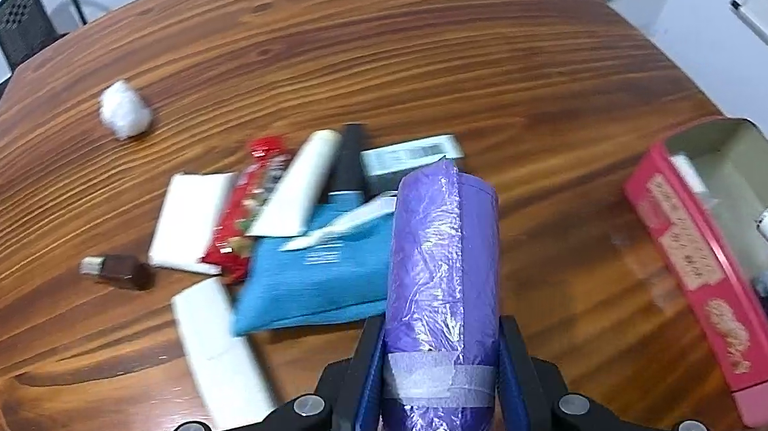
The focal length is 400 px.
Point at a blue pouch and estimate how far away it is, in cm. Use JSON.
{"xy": [336, 280], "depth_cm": 20.0}
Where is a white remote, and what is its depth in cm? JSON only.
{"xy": [234, 390], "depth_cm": 19.0}
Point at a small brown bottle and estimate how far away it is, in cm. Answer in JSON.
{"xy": [124, 272], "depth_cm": 21.6}
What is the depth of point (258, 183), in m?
0.256
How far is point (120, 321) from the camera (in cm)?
21.6
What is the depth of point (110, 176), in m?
0.276
